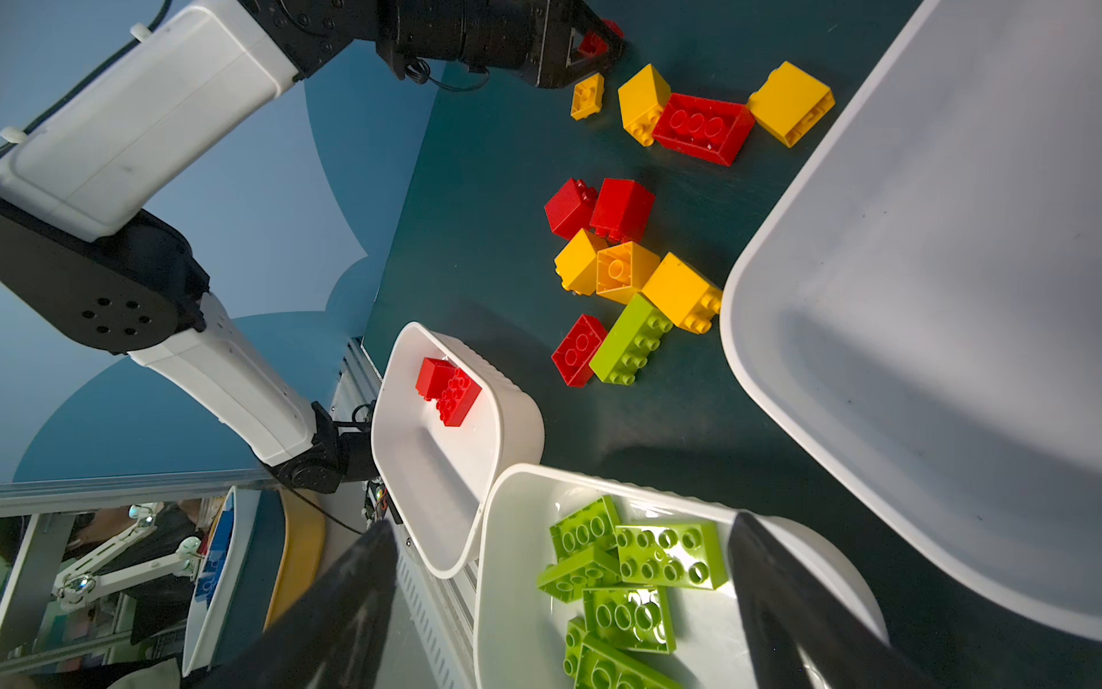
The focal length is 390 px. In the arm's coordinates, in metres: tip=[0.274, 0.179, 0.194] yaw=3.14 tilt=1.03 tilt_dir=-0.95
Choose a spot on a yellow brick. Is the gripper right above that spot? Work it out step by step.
Yellow brick: at (644, 94)
Going straight down, the gripper lands at: (773, 482)
Offset right in the picture ≈ -0.039 m
Offset up in the picture ≈ 0.265 m
Picture right, in the arm's axes = (cos(yaw), sin(yaw)) = (cos(3.14), sin(3.14)) = (-1.000, 0.002)
Picture up, in the arm's axes = (-sin(yaw), cos(yaw)) = (-0.002, -1.000)
Move = offset right × picture right + offset up × picture up = -0.039 × (-1.000, 0.002) + 0.265 × (-0.002, -1.000) = (0.038, -0.265) m
Target = tip + move = (0.274, 0.179) + (0.038, -0.265) = (0.312, -0.086) m
Distance to move = √(0.038² + (-0.265)²) = 0.268 m
Lined up (within 0.02 m)? 0.268 ≥ 0.02, so no
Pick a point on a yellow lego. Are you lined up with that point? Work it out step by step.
Yellow lego: at (790, 104)
Going straight down, the gripper lands at: (773, 482)
Offset right in the picture ≈ 0.049 m
Offset up in the picture ≈ 0.206 m
Picture right, in the arm's axes = (cos(yaw), sin(yaw)) = (cos(3.14), sin(3.14)) = (-1.000, 0.002)
Picture up, in the arm's axes = (-sin(yaw), cos(yaw)) = (-0.002, -1.000)
Move = offset right × picture right + offset up × picture up = 0.049 × (-1.000, 0.002) + 0.206 × (-0.002, -1.000) = (-0.049, -0.206) m
Target = tip + move = (0.274, 0.179) + (-0.049, -0.206) = (0.225, -0.027) m
Distance to move = √((-0.049)² + (-0.206)²) = 0.212 m
Lined up (within 0.02 m)? 0.212 ≥ 0.02, so no
